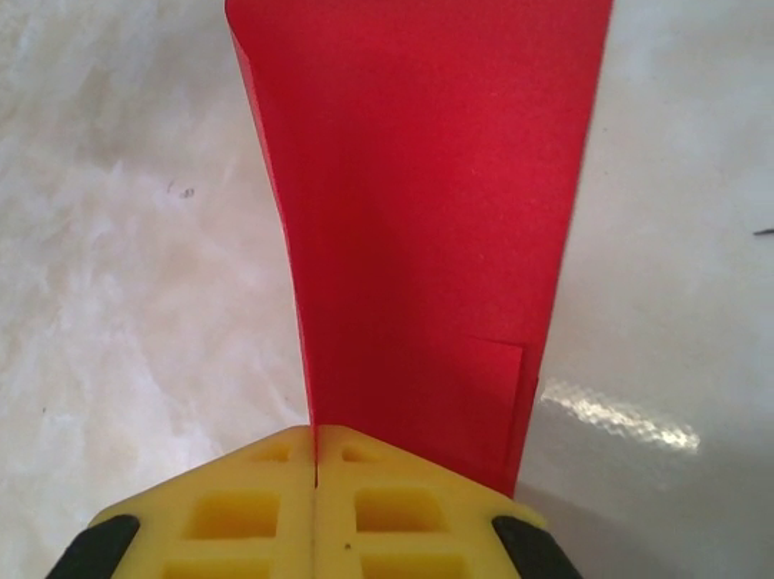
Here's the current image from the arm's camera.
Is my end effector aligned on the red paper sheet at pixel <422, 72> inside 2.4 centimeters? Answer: no
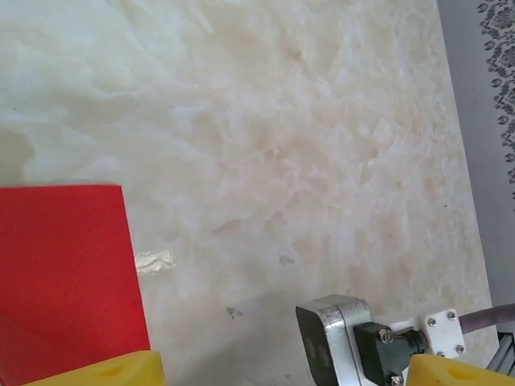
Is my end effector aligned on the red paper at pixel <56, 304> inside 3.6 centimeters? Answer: no
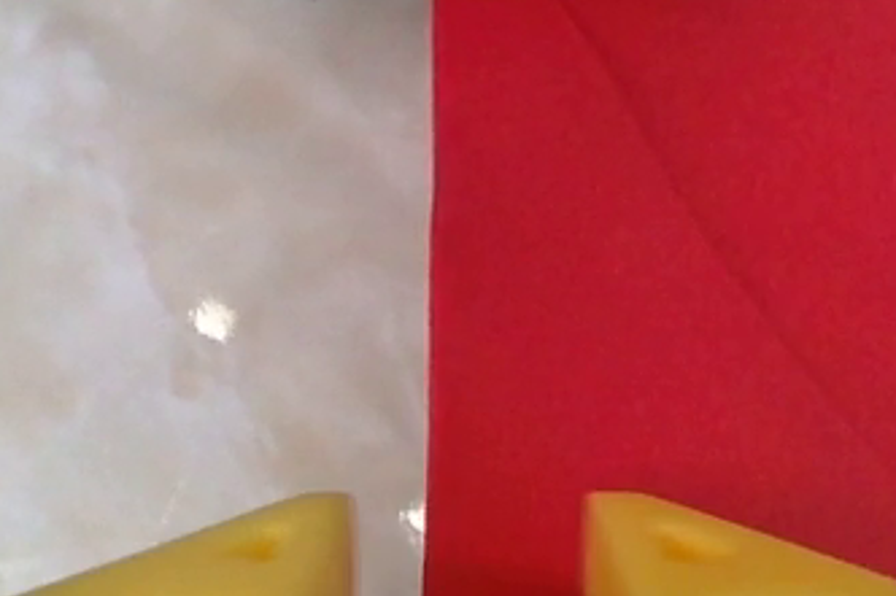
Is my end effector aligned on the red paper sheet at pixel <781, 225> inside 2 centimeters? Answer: no
